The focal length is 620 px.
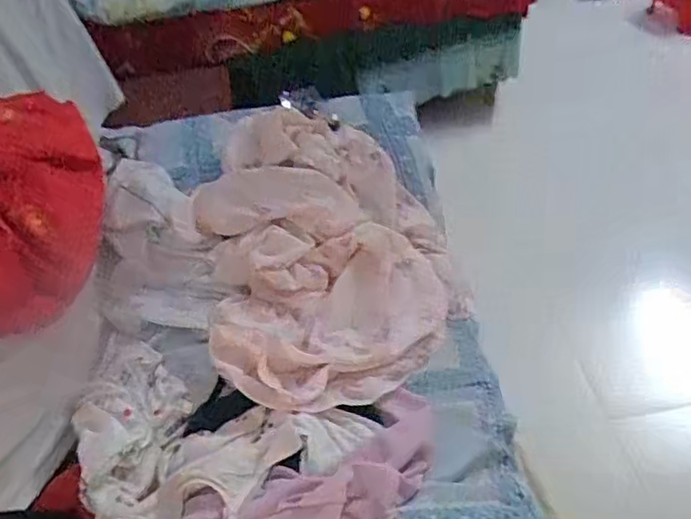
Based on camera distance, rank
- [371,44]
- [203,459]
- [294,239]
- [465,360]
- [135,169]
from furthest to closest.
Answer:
[371,44]
[135,169]
[294,239]
[465,360]
[203,459]

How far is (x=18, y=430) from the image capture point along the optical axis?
844 millimetres

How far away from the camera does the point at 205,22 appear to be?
6.951 ft

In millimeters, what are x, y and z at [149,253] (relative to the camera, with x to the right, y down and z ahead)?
(-343, -10, 1088)

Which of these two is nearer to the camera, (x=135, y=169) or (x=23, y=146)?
(x=23, y=146)

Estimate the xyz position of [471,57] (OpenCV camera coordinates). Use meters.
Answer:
(0.406, -0.651, 2.008)

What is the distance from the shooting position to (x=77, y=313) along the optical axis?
3.196 feet

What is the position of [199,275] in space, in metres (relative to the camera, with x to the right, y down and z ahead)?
(-0.249, 0.028, 1.063)

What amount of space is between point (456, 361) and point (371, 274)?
18.8cm

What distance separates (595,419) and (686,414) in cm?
19.9

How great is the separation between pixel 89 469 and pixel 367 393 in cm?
37.3

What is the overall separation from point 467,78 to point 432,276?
4.333 feet

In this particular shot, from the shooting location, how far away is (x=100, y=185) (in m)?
1.134

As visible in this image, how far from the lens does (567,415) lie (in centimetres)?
146.0

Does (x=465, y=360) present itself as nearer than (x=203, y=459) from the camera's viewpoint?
No

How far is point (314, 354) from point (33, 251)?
44.9 cm

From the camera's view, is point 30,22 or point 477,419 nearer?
point 477,419

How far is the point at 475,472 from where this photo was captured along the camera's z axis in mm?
774

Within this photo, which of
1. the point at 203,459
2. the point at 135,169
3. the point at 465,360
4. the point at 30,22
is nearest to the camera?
the point at 203,459

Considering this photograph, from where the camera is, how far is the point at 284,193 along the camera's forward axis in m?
1.091

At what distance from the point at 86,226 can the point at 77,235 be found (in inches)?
1.41

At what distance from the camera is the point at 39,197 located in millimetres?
999

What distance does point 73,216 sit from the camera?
1.048m
